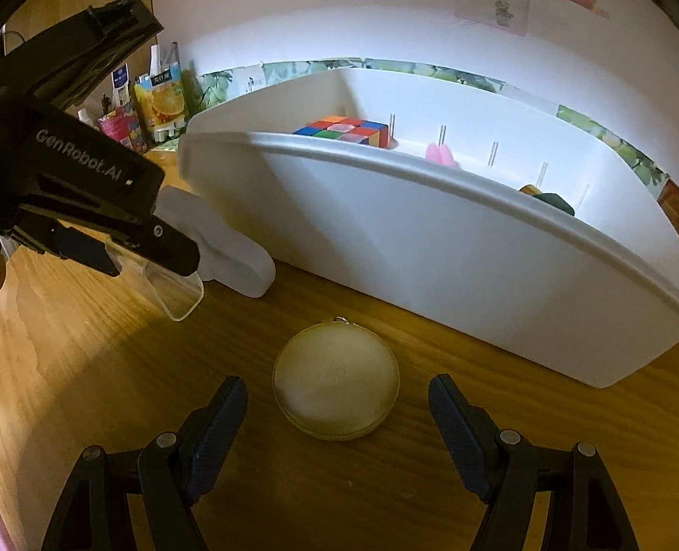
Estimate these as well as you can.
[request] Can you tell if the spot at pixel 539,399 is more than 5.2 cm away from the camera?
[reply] Yep.
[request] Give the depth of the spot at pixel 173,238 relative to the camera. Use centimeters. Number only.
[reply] 11.3
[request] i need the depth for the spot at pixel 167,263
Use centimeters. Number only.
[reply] 11.7
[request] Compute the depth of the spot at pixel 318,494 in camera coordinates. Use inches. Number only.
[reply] 3.6
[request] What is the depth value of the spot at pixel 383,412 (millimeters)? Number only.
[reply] 104
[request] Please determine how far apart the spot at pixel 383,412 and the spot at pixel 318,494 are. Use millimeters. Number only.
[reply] 44
